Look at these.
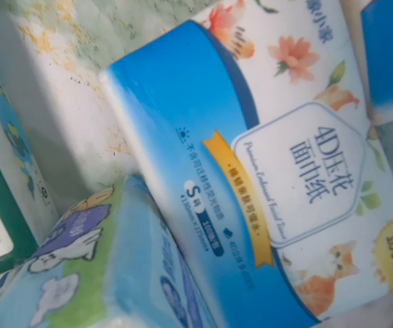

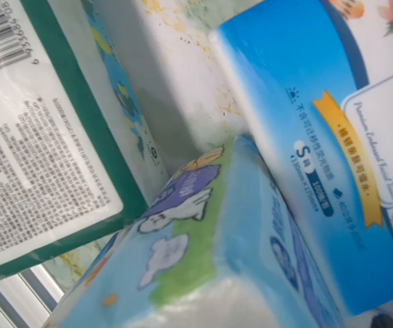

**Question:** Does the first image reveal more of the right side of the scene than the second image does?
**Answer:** yes

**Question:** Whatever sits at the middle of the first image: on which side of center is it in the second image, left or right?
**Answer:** right

